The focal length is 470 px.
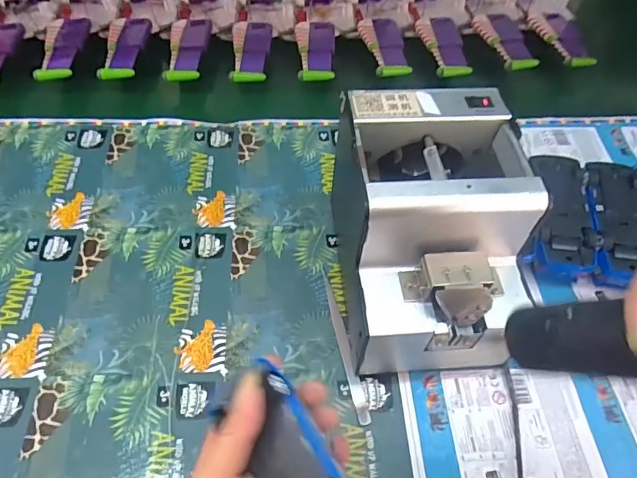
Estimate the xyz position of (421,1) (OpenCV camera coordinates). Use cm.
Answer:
(15.0, -34.7, 68.8)

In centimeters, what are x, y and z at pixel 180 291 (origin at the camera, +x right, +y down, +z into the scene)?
(-12.2, 4.6, 41.6)

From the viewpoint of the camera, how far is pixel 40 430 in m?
0.346

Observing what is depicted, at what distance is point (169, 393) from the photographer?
365 mm

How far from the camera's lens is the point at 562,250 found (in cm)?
41.8

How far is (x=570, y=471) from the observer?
347mm

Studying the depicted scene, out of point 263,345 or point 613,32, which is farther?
point 613,32

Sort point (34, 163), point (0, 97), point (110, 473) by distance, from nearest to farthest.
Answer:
point (110, 473), point (34, 163), point (0, 97)

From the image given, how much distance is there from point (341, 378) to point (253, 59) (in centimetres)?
40.8

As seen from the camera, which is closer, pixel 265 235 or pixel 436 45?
pixel 265 235

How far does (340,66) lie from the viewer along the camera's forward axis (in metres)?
0.647

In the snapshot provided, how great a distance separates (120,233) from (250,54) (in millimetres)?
288

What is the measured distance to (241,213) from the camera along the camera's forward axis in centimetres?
47.0

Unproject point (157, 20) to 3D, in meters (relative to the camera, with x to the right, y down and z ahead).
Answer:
(-0.212, -0.287, 0.619)

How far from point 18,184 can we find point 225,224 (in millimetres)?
216

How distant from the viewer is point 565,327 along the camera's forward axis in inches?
7.85

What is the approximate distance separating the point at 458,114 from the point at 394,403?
0.227 m

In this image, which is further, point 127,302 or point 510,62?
point 510,62

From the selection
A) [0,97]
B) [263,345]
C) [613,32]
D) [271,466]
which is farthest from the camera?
[613,32]

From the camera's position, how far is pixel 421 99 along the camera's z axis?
35.9cm

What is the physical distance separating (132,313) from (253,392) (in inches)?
6.85

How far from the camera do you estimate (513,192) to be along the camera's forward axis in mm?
313

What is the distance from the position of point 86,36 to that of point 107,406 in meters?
0.471
